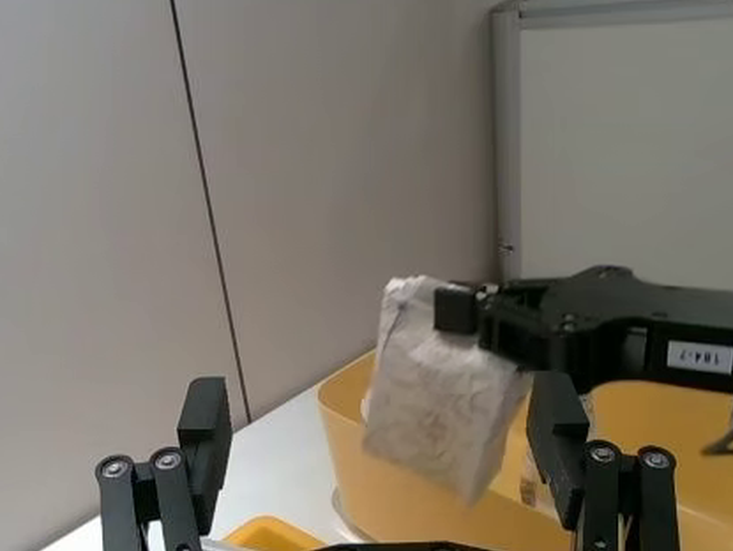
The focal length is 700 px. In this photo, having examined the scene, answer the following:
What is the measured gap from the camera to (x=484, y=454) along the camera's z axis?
0.28 m

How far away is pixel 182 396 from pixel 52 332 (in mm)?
147

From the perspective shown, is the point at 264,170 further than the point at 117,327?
Yes

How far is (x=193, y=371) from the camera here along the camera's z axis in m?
0.64

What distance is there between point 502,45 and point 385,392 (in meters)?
0.66

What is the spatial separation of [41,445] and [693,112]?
2.330 feet

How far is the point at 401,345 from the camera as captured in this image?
29.8 cm

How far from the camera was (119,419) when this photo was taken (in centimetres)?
58.8

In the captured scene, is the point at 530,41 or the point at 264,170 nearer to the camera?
the point at 264,170

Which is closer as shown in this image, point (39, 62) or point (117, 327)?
point (39, 62)

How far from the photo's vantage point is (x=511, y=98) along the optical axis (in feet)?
2.89

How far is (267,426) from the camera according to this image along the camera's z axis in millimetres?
700

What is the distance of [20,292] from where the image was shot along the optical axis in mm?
499

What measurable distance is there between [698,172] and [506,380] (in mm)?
603

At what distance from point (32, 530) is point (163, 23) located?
41.5 centimetres

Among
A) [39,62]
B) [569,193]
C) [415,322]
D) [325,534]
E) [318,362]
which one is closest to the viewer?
[415,322]

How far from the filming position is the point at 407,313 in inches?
11.63

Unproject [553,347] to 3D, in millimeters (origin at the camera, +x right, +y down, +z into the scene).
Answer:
(63, 24, 233)

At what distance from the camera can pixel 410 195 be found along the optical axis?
826 mm

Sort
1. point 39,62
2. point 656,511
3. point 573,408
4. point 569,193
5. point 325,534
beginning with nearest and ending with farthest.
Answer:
point 656,511 < point 573,408 < point 39,62 < point 325,534 < point 569,193

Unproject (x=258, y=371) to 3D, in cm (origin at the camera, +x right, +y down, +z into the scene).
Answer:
(-11.0, 9.9, 70.5)

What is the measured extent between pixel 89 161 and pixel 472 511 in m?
0.37

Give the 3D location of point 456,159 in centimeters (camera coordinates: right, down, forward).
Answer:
(11.2, -14.3, 88.0)
